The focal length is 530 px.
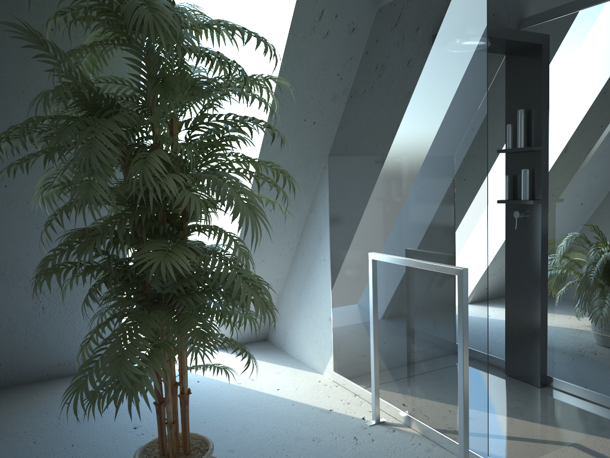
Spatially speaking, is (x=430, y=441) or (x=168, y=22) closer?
(x=168, y=22)

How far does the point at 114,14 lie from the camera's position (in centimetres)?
160

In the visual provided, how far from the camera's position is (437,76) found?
227cm

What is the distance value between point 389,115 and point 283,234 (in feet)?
3.82

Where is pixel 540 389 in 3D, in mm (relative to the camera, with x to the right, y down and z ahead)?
(1350, 916, 3026)

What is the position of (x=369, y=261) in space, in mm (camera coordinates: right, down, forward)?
(314, 159, 2589)

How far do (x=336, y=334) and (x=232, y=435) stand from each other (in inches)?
34.9

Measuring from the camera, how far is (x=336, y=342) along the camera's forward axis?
3.17 meters

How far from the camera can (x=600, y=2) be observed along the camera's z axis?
2.63 meters

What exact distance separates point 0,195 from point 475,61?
7.15 ft

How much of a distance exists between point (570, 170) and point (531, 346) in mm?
1030

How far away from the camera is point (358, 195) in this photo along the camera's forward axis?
2.86 meters

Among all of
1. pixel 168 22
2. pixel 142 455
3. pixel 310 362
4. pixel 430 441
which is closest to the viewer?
pixel 168 22

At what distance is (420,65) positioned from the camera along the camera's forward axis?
2355 millimetres

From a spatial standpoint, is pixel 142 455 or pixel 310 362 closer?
pixel 142 455

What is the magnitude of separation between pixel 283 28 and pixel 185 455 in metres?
1.92

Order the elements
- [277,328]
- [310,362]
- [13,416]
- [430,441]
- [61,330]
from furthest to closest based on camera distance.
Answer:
[277,328] → [310,362] → [61,330] → [13,416] → [430,441]

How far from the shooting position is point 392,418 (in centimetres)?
269

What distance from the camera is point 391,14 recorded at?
8.24 feet

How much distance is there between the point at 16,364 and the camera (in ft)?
10.5

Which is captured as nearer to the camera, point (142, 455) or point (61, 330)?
point (142, 455)

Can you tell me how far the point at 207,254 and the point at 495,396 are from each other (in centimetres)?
205

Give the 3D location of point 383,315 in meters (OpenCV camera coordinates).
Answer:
(0.41, 0.45, 2.73)
